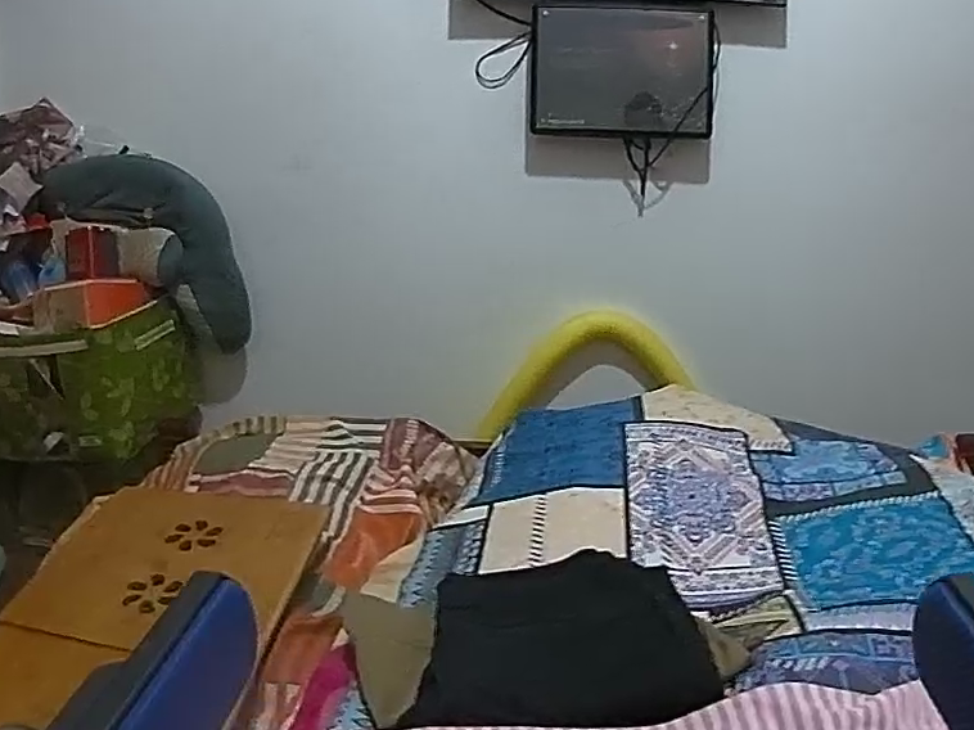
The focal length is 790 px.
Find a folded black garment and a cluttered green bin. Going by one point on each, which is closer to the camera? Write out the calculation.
Folded black garment: pixel (568, 648), depth ≈ 62.8 cm
Cluttered green bin: pixel (90, 388), depth ≈ 141.9 cm
Compare the depths: 62.8 < 141.9
Closer to the camera: folded black garment
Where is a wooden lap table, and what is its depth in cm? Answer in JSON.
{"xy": [141, 595], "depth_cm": 77.1}
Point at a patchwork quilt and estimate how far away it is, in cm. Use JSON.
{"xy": [838, 516], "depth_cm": 90.1}
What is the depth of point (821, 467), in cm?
101.1
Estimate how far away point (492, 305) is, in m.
1.85
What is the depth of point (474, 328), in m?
1.86
